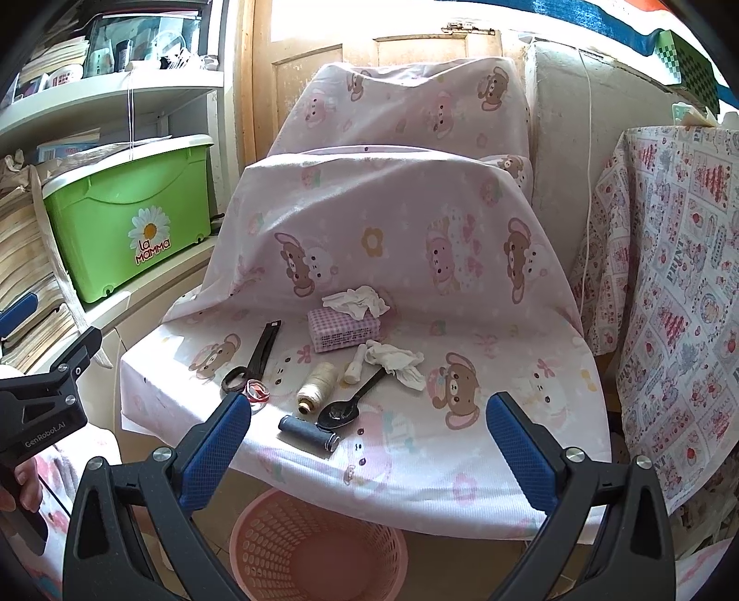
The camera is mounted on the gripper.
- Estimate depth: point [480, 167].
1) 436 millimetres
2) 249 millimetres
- 2)
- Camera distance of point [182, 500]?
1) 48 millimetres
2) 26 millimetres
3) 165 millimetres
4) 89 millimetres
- 1)
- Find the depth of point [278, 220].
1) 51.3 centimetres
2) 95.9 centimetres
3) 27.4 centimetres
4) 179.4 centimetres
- 3)
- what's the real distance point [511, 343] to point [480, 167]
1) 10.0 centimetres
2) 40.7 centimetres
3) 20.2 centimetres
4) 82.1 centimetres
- 3)
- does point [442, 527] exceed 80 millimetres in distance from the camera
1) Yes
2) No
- 1)
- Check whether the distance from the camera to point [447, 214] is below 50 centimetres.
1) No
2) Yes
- 2)
